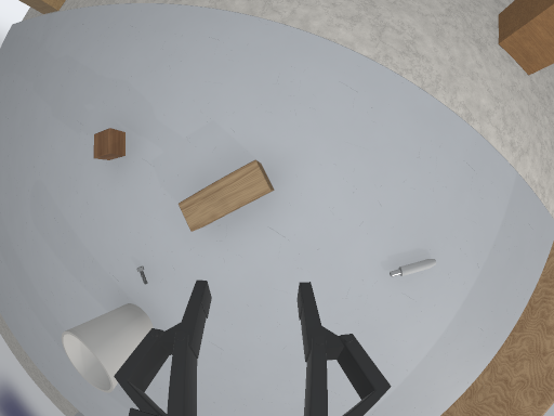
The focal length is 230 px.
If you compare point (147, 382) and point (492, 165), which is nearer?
point (147, 382)

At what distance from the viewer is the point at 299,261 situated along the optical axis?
0.209 m

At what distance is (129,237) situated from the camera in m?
0.227

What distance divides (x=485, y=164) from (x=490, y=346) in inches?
10.31

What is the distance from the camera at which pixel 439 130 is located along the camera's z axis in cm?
18.5

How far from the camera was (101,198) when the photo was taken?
0.747 ft

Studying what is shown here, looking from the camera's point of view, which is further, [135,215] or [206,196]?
[135,215]

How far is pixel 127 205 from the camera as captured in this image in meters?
0.224

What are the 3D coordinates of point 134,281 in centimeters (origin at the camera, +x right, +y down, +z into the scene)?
(-16.8, 8.6, 23.1)

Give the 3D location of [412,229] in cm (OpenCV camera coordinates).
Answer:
(12.9, 2.0, 19.6)

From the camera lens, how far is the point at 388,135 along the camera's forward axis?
0.629ft

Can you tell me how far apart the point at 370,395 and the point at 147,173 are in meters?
0.257

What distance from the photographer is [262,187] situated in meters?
0.179

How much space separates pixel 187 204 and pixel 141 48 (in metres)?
0.218

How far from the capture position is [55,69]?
22.7 centimetres

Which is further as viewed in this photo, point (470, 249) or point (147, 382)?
point (470, 249)

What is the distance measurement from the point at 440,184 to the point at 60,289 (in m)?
0.555
